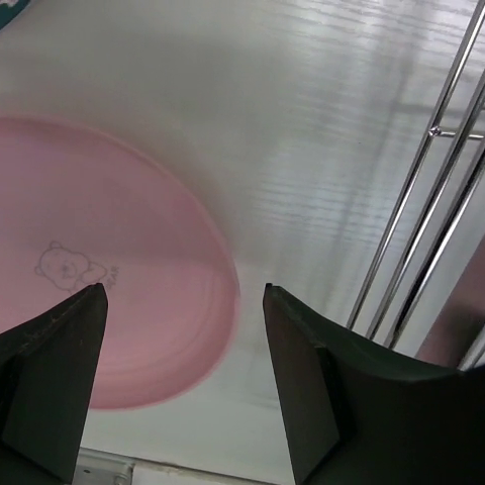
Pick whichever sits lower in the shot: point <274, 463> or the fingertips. point <274, 463>
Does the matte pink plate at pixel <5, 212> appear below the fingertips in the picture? no
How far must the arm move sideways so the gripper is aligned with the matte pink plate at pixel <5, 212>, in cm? left 9.5 cm
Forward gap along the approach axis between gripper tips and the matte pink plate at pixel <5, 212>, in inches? 2.5 in
